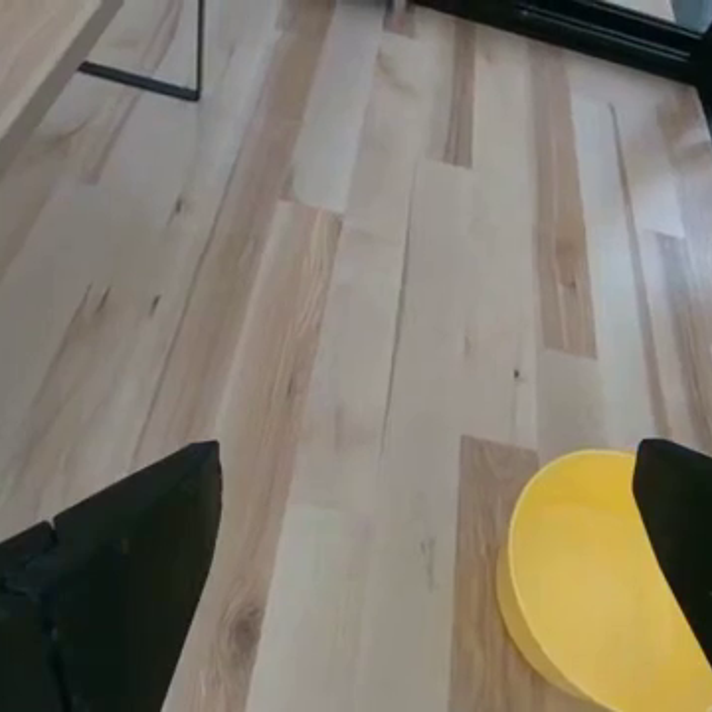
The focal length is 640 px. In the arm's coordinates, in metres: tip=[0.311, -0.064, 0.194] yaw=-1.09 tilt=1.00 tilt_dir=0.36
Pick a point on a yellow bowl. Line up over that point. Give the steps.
Yellow bowl: pixel (596, 622)
Where the gripper would land: (313, 690)
Offset right in the picture ≈ 0.135 m
Offset up in the picture ≈ 0.033 m
Picture right, in the arm's axes = (cos(yaw), sin(yaw)) = (cos(-1.09), sin(-1.09)) = (0.462, -0.887)
Picture up, in the arm's axes = (-sin(yaw), cos(yaw)) = (0.887, 0.462)
Move = offset right × picture right + offset up × picture up = 0.135 × (0.462, -0.887) + 0.033 × (0.887, 0.462) = (0.092, -0.104) m
Goal = tip + move = (0.311, -0.064) + (0.092, -0.104) = (0.403, -0.168) m
Distance to move = √(0.092² + (-0.104)²) = 0.139 m
Lined up before moving (within 0.02 m)? 0.139 ≥ 0.02, so no
